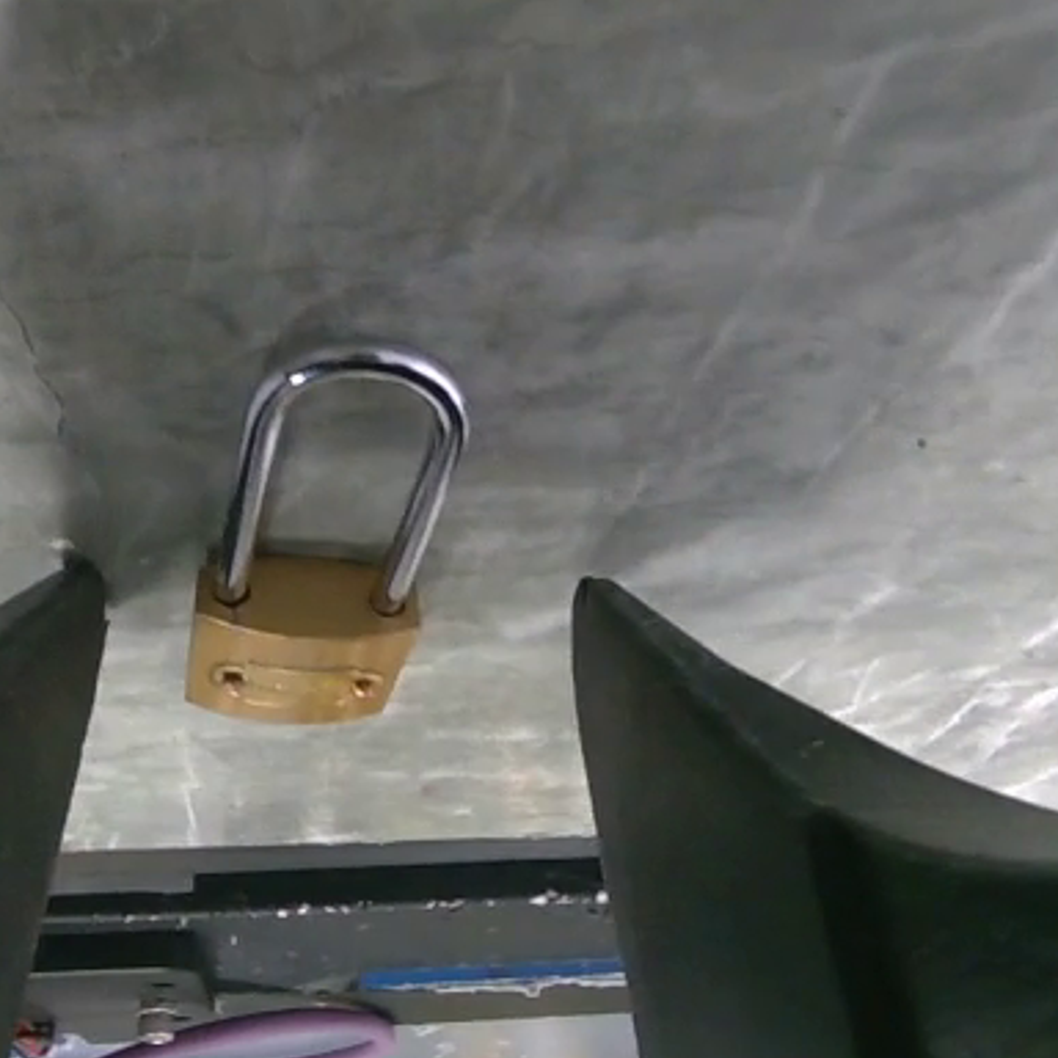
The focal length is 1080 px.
[INFO] the brass padlock seen at (301, 637) measured width: 3 centimeters
[INFO] far object the brass padlock seen at (301, 637) vs the silver shackle seen at (398, 365): the brass padlock
[INFO] line length the brass padlock seen at (301, 637) to the silver shackle seen at (398, 365): 4 centimeters
